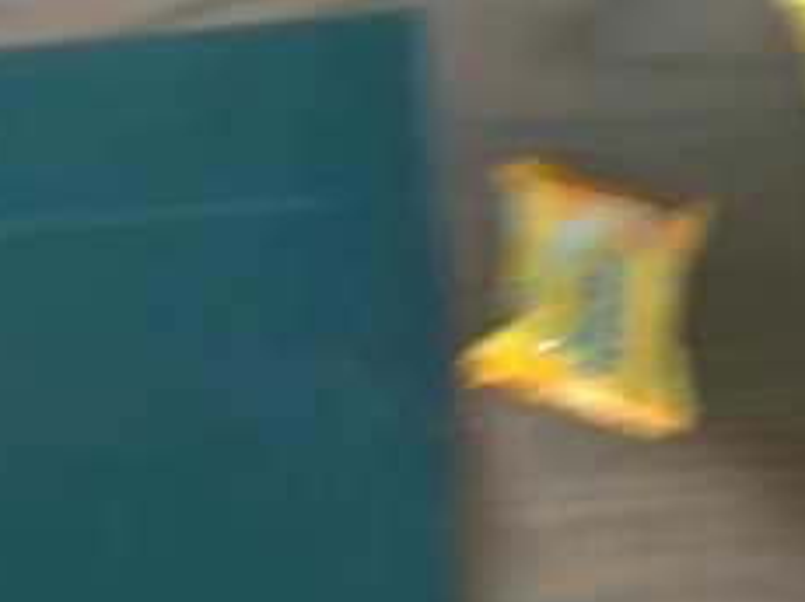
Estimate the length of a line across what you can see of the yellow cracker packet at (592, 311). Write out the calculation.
Physical span ~ 7.0 cm
Opposite edges: (574, 411), (616, 190)
Span in pixels = sqrt((616 - 574)**2 + (411 - 190)**2) = 225 px
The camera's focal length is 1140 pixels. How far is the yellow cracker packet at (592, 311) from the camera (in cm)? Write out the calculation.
Depth = focal length * physical span / span in pixels = 1140 * 7.0 / 225 = 35.5 cm
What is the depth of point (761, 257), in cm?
36.8
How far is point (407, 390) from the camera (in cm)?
31.9
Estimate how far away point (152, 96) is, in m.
0.414
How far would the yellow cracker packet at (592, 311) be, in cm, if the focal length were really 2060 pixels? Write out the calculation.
Depth = focal length * physical span / span in pixels = 2060 * 7.0 / 225 = 64.1 cm
